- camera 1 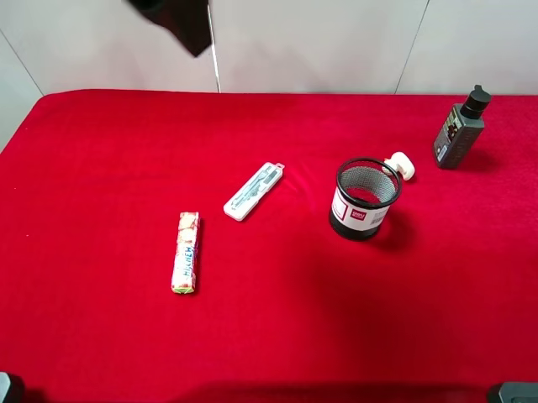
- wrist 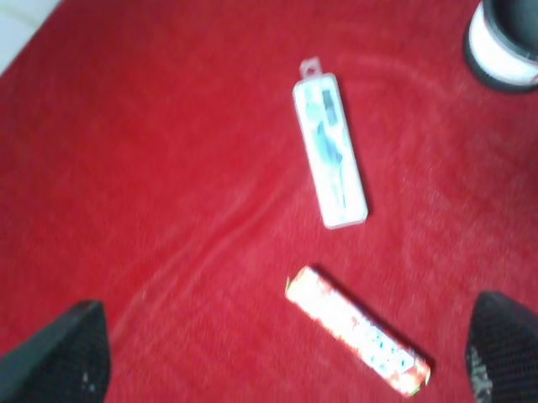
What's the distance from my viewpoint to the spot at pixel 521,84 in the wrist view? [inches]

15.1 inches

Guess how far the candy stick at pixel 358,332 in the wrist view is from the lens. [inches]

16.3 inches

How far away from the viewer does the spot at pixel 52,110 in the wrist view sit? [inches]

19.0 inches

